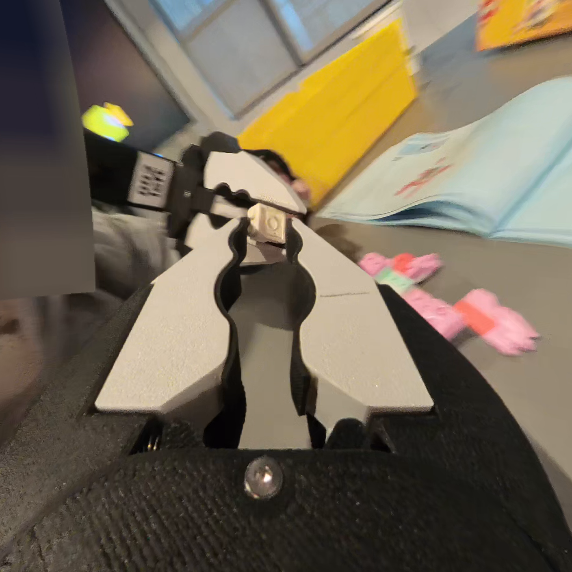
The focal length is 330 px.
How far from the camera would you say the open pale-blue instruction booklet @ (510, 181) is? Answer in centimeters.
About 19.8 cm from the camera.

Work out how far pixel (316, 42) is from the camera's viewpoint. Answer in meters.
I'd say 2.412 m.

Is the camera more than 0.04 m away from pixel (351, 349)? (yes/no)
yes

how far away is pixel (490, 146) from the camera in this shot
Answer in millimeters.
I'd estimate 217 mm.

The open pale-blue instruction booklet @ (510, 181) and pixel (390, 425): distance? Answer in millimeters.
Close to 196 mm.

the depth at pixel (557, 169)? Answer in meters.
It's about 0.205 m away.

